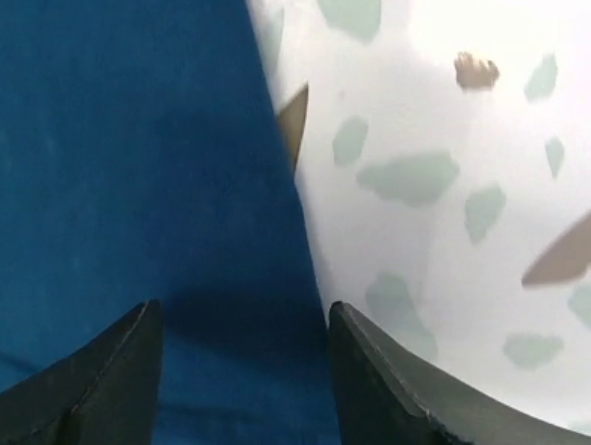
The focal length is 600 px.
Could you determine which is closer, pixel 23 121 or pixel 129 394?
pixel 129 394

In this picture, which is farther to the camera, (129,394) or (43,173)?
(43,173)

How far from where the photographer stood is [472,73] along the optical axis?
0.436 ft

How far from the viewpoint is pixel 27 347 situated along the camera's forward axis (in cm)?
16.4

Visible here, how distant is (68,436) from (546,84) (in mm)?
117

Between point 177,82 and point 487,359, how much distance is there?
106mm

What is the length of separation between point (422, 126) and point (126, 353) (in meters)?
0.081

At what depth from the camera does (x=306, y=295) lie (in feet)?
0.502

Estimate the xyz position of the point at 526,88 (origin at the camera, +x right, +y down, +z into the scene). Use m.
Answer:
(0.050, -0.029, 0.133)

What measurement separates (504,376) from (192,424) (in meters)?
0.088

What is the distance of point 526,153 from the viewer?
5.45 inches

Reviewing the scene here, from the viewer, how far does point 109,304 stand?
158 mm

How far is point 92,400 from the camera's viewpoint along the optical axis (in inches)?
3.29

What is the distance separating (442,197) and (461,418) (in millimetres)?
71

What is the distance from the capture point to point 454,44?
13.1 centimetres

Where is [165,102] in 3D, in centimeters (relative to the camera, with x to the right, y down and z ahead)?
(-3.0, -2.8, 13.6)

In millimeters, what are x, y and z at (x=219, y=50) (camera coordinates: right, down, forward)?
(-17, -38, 132)

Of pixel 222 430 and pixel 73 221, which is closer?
pixel 73 221

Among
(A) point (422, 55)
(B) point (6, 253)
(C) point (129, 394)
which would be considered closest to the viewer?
(C) point (129, 394)

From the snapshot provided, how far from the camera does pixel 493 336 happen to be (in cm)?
15.7

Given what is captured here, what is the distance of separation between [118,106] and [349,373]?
8.0cm

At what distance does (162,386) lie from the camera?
0.166 metres

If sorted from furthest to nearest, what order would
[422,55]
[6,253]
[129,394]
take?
[6,253]
[422,55]
[129,394]
